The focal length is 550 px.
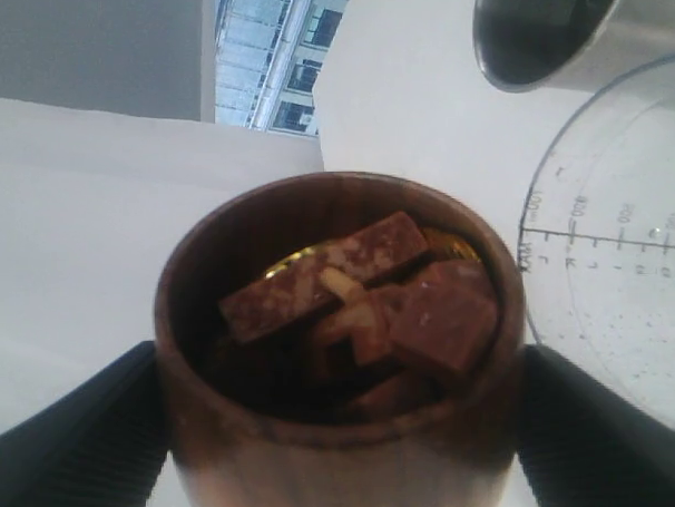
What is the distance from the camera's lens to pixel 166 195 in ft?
2.443

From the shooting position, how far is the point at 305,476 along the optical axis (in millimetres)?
81

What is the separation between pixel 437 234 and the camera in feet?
0.398

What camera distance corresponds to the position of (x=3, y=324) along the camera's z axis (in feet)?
1.902

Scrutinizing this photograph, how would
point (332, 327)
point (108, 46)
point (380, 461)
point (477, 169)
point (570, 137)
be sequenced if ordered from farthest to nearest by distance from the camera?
point (108, 46) > point (477, 169) > point (570, 137) > point (332, 327) > point (380, 461)

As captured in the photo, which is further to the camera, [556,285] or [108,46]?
[108,46]

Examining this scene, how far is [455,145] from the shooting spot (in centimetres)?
47.9

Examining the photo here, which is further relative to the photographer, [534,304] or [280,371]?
[534,304]

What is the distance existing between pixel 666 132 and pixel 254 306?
0.132m

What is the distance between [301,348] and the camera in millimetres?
107

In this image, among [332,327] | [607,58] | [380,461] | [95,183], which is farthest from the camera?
[95,183]

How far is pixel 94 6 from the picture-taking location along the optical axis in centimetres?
128.4

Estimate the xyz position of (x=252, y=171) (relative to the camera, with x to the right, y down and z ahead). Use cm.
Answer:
(-12.9, -12.5, 82.4)

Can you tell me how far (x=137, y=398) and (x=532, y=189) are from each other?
122mm

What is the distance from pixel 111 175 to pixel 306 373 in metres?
0.703

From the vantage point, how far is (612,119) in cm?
15.3

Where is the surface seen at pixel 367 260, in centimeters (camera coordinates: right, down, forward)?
(0.6, 0.1, 11.2)

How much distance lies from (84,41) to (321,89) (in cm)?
73.8

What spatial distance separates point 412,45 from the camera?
0.571m

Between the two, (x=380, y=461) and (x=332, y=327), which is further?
(x=332, y=327)

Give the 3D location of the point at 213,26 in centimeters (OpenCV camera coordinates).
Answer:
(-35.0, -64.1, 152.7)

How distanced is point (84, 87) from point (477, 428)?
4.568ft
